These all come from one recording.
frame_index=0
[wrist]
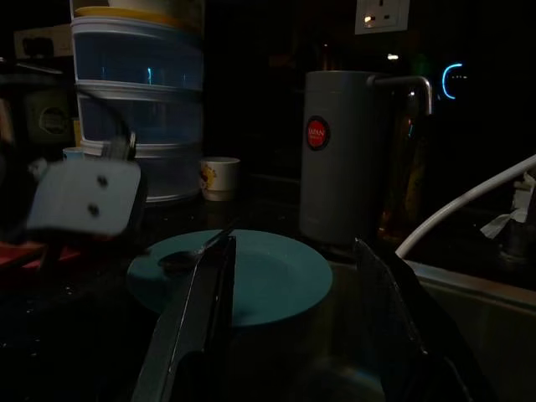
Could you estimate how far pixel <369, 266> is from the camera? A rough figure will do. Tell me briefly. Its depth is about 10 cm.
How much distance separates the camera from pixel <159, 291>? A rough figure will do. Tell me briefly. Somewhere near 32 cm.
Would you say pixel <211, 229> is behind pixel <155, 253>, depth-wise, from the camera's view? yes
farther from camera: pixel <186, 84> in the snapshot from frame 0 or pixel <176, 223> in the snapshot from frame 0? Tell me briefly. Pixel <186, 84> in the snapshot from frame 0, it's more distant.
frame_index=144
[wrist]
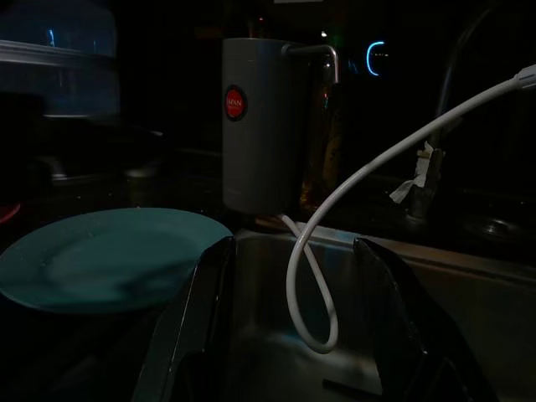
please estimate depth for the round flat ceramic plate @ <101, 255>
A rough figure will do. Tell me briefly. I'd estimate 35 cm.
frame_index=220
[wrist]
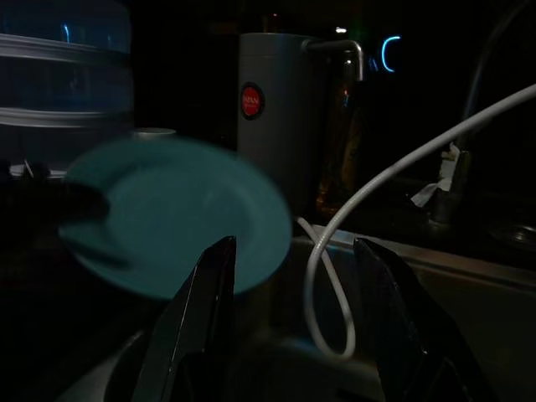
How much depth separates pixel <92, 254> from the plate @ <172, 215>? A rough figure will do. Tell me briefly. By about 4 cm.
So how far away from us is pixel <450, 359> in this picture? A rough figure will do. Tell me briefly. Roughly 7 cm.
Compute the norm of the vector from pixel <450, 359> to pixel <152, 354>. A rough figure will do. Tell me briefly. Best guess: 6 cm.
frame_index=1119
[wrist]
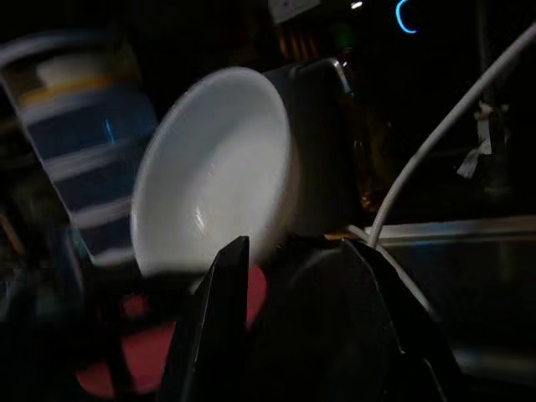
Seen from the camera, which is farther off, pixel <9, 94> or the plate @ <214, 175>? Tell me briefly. It's pixel <9, 94>.
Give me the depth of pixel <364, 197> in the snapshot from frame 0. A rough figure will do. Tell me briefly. Estimated at 47 cm.
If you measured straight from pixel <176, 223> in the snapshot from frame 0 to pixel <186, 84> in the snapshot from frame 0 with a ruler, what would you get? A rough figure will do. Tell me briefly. I'd say 27 cm.
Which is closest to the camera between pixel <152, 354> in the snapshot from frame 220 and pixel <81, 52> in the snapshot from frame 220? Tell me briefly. Pixel <152, 354> in the snapshot from frame 220 is nearer the lens.
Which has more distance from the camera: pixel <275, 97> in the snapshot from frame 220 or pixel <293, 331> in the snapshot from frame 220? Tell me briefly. Pixel <293, 331> in the snapshot from frame 220.
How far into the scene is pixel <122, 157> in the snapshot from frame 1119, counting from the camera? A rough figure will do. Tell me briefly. The depth is 61 cm.
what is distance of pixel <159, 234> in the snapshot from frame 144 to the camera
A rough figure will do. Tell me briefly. Its depth is about 41 cm.
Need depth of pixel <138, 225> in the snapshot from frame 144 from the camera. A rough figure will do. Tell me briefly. It's 41 cm away.
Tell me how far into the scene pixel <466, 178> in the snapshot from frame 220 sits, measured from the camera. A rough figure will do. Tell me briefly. 42 cm or so.
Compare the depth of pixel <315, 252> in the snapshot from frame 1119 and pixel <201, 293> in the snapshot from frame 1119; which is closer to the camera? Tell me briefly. I'd say pixel <201, 293> in the snapshot from frame 1119.
